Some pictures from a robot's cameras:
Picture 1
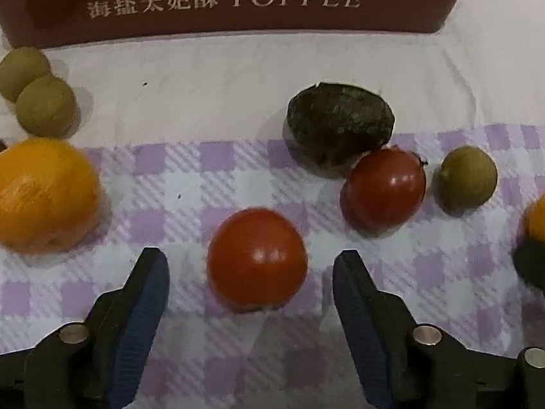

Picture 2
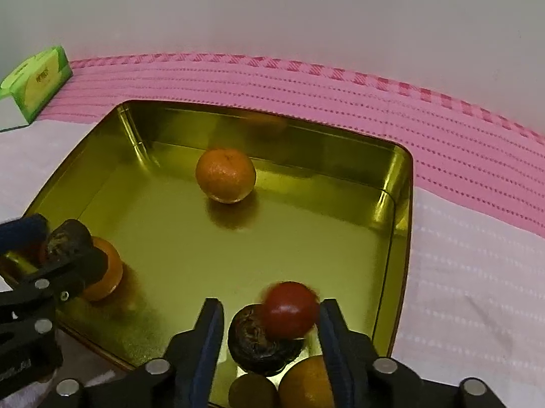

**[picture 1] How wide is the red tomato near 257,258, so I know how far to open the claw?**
Side to side, the width of the red tomato near 257,258 is about 0.030 metres.

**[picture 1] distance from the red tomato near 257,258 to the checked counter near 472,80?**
The direct distance between the red tomato near 257,258 and the checked counter near 472,80 works out to 0.146 metres.

